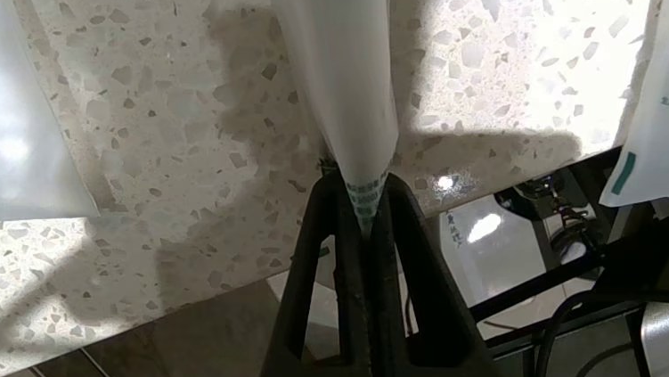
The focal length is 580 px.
the spot at x=615, y=55 z distance from camera:
125mm
the spot at x=40, y=57 to the spot at x=615, y=55 straight line:
119mm
the spot at x=645, y=348 depth:
257mm
true distance the spot at x=175, y=34 to the spot at x=65, y=371:
546mm
the spot at x=65, y=371 distance from viewpoint:
561mm
camera depth of the spot at x=490, y=278:
914mm
depth reading for the spot at x=479, y=63:
124mm
Distance (the spot at x=490, y=278, the spot at x=645, y=348):
669mm
